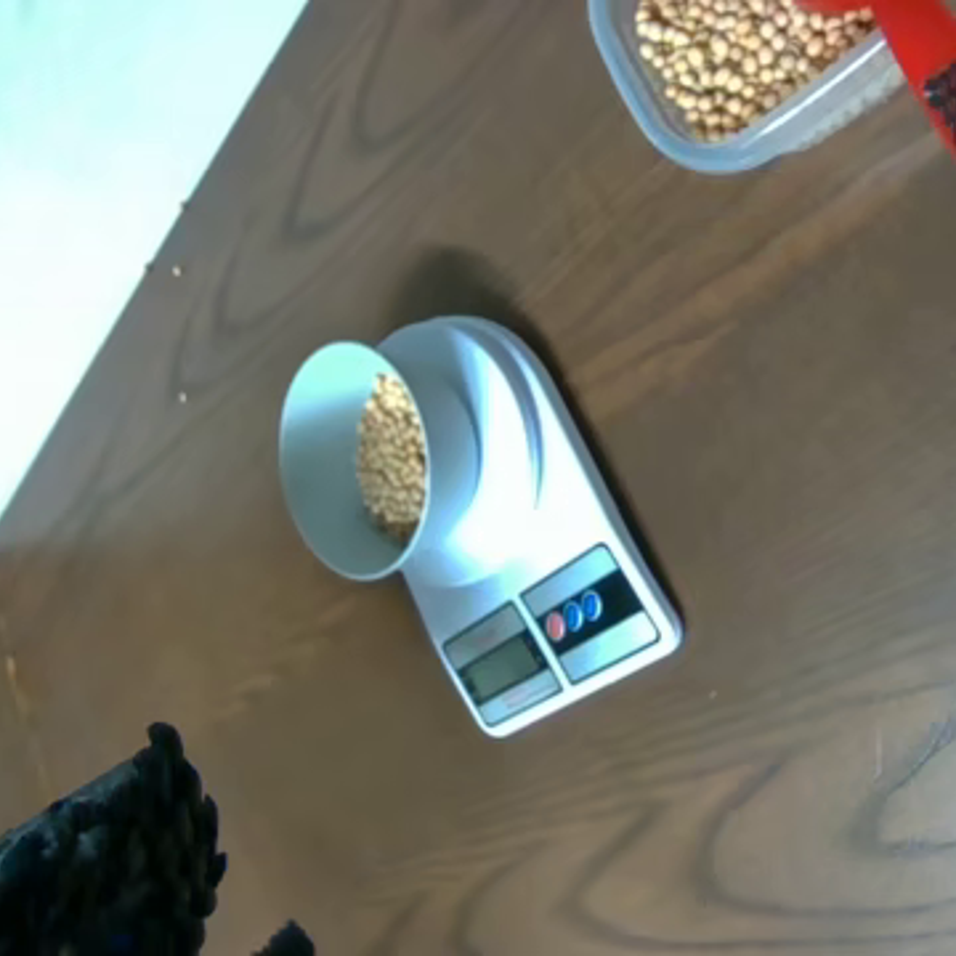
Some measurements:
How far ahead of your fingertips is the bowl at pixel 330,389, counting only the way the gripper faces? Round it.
In the gripper's forward direction, the gap from the tips to the bowl at pixel 330,389 measures 36 centimetres.
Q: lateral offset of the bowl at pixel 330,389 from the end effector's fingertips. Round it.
Laterally, the bowl at pixel 330,389 lies away from the gripper tips by 15 centimetres to the left.
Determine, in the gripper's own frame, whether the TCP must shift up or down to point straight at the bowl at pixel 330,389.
To aim directly at the bowl at pixel 330,389, the end effector must shift, in its own frame, down.
